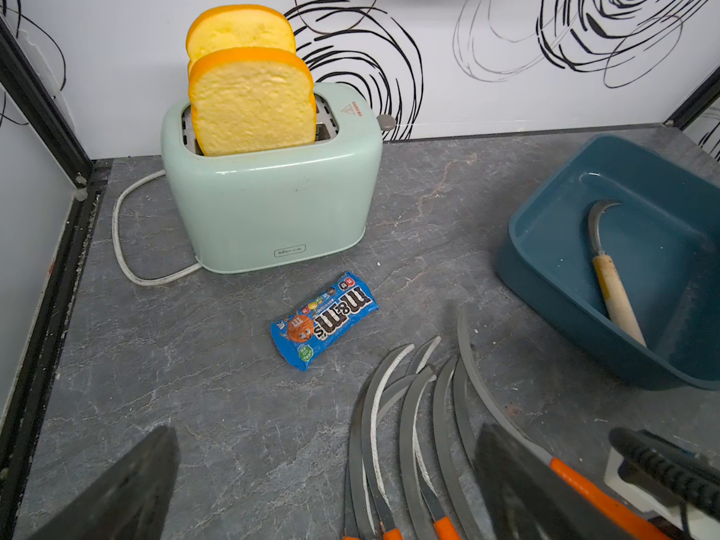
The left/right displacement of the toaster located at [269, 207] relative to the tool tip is 6 centimetres to the left.
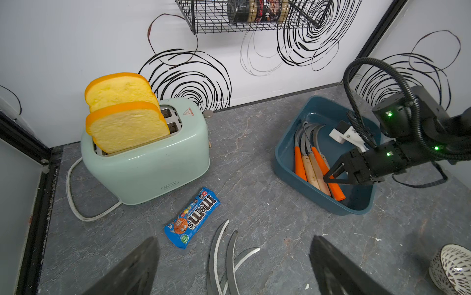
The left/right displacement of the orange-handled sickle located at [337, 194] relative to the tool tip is 25 centimetres to the right.
